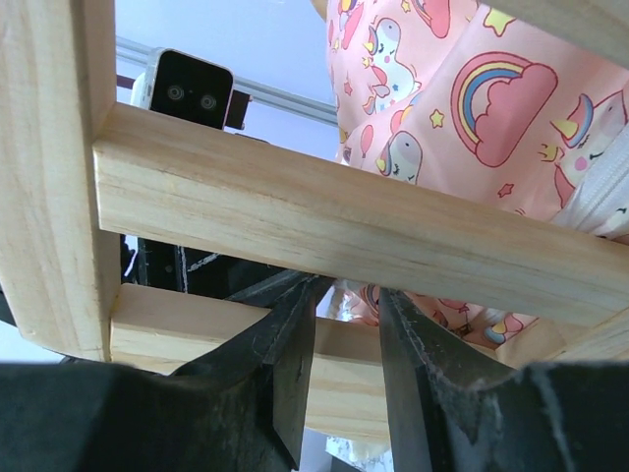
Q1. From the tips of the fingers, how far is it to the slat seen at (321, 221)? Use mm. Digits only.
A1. 47

